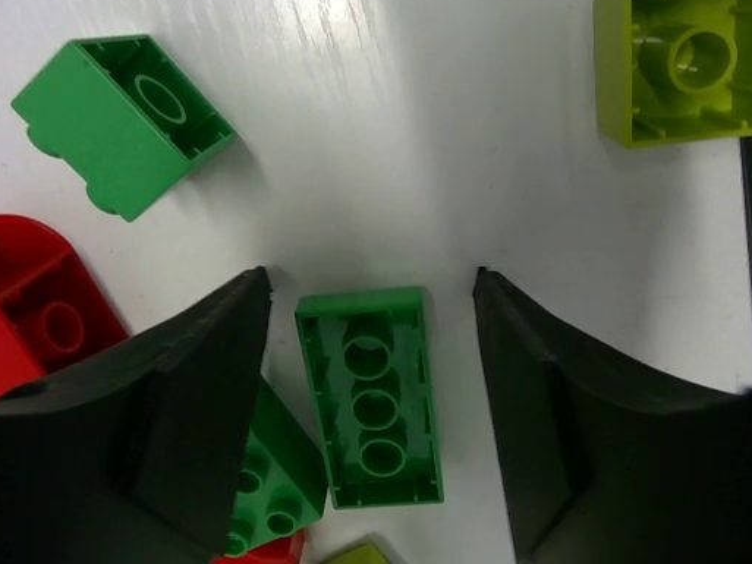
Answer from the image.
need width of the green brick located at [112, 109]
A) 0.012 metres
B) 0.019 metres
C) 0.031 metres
C) 0.031 metres
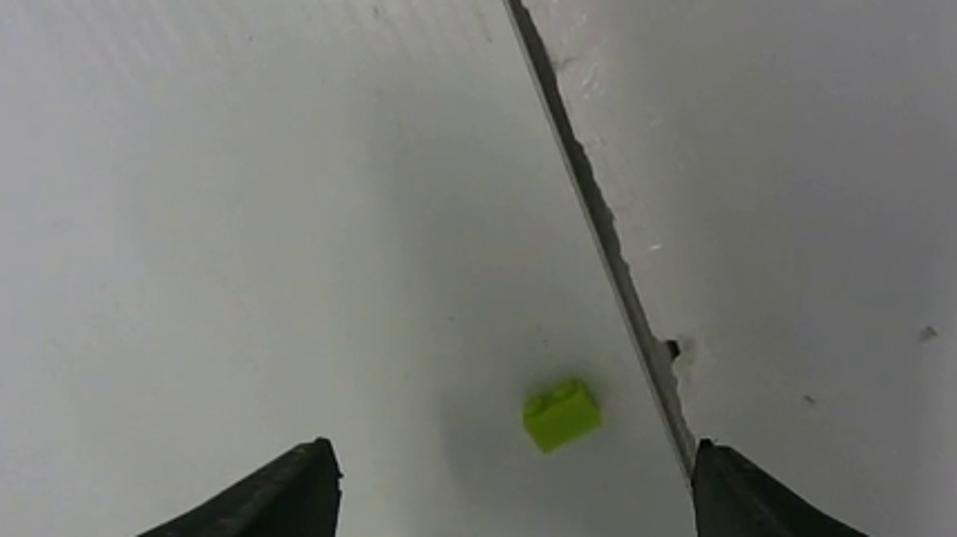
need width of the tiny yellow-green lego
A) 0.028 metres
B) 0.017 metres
B) 0.017 metres
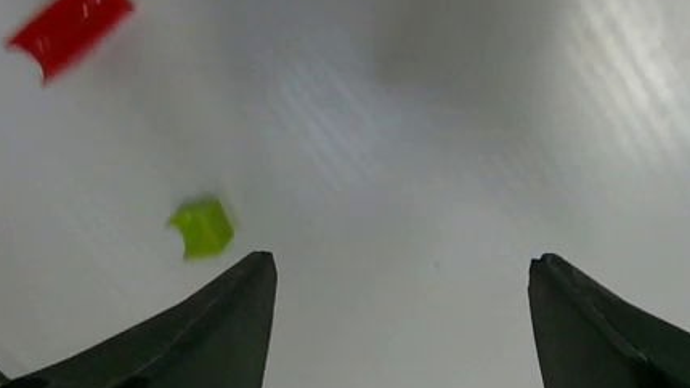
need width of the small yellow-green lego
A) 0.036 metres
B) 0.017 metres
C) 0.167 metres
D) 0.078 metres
B) 0.017 metres
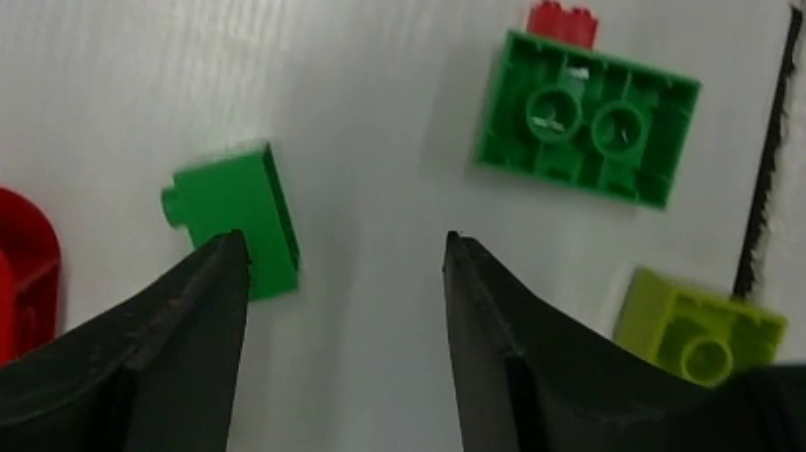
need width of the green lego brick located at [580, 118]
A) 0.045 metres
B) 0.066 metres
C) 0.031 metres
C) 0.031 metres
